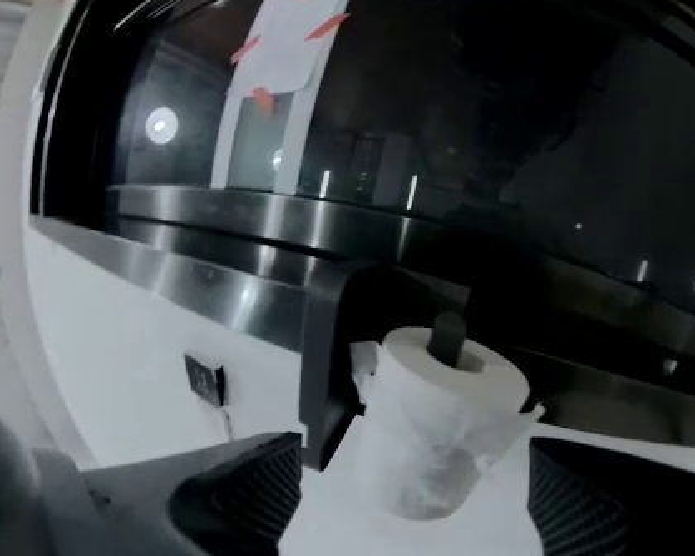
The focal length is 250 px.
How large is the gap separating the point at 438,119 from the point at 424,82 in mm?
77

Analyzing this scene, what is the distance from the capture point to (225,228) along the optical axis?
1.891 ft

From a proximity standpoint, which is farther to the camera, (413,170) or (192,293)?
(413,170)

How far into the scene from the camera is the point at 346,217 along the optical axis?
0.458 meters

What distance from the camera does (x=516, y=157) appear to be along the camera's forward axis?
13.28 inches

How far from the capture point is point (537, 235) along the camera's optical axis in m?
0.335

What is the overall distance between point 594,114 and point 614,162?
9.3 centimetres

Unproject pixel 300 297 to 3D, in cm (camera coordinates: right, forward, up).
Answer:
(-4.9, 26.3, -1.9)

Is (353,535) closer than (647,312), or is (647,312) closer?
(647,312)

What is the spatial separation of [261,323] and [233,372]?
0.176 m

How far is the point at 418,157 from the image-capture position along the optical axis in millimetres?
404

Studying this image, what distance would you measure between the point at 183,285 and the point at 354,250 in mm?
275

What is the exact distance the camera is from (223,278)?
0.995 feet

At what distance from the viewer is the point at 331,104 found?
453 mm

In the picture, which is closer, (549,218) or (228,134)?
(549,218)

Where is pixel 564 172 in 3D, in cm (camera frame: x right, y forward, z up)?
(34.0, 30.6, 19.1)

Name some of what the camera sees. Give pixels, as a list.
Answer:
- roll [444,390]

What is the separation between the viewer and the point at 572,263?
312 millimetres
